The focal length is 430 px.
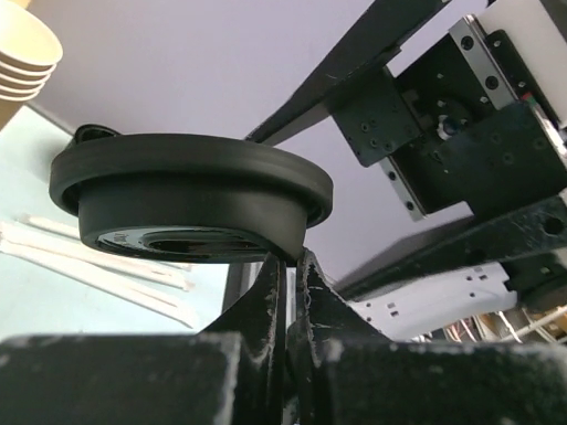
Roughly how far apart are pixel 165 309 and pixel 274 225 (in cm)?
44.8

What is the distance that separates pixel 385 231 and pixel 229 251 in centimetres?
69.7

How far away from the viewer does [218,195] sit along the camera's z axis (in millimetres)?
117

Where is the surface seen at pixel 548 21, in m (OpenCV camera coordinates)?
(0.102, -0.074, 0.161)

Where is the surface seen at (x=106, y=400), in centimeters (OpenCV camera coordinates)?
(-1.3, 1.4, 3.2)

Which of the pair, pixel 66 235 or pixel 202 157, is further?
pixel 66 235

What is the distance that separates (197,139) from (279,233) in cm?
3.6

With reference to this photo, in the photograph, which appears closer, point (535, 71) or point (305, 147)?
point (535, 71)

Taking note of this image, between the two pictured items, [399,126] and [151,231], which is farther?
[399,126]

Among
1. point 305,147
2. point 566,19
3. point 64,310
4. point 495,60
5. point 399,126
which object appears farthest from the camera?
point 305,147

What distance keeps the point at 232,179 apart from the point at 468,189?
129 mm

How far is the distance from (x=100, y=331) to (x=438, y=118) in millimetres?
408

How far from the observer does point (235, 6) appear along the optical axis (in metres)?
0.58

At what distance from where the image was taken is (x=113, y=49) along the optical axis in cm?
61.1

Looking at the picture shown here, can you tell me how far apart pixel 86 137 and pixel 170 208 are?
19.87 inches

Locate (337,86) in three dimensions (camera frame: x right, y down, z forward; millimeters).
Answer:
(25, -59, 200)

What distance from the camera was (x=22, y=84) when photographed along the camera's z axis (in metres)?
0.44

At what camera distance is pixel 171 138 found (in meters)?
0.11

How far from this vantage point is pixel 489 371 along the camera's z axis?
0.106 feet

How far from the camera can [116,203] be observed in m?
0.12

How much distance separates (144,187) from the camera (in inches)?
4.65

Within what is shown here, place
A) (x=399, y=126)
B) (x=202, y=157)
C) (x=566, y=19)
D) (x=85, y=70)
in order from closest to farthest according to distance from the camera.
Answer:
(x=202, y=157), (x=566, y=19), (x=399, y=126), (x=85, y=70)

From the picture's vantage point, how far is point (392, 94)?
0.703 feet
